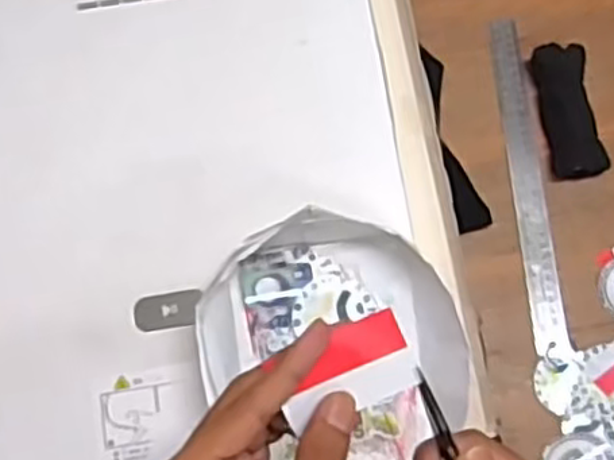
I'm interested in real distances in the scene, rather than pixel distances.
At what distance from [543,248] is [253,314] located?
1.051ft

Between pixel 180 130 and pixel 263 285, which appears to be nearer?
pixel 263 285

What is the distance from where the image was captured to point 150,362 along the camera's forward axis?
1.875ft

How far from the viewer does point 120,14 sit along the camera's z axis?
64.6 cm

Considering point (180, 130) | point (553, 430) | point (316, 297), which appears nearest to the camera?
point (316, 297)

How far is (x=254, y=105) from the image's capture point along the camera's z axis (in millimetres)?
619

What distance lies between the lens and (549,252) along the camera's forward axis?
2.489 ft

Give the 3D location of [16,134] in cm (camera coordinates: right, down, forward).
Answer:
(-21.0, -6.9, 62.3)

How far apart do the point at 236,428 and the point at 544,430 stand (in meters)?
0.44

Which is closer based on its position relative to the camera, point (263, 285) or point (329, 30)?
point (263, 285)

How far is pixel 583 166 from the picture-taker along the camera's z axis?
74.4 centimetres

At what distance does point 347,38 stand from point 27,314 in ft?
0.99

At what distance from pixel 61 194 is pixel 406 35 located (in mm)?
280

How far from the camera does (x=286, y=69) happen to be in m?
0.62

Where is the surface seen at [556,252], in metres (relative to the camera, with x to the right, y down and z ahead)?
(0.225, 0.021, 0.761)

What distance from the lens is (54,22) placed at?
641 millimetres

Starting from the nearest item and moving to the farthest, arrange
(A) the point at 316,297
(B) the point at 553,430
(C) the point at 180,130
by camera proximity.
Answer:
(A) the point at 316,297 → (C) the point at 180,130 → (B) the point at 553,430

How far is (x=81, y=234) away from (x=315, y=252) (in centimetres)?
16.5

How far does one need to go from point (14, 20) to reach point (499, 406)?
1.629ft

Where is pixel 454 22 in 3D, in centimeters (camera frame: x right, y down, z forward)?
(14.5, -20.5, 83.8)

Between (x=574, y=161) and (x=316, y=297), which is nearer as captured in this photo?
(x=316, y=297)

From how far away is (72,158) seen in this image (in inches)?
24.42

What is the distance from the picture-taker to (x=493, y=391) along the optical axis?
0.72 m
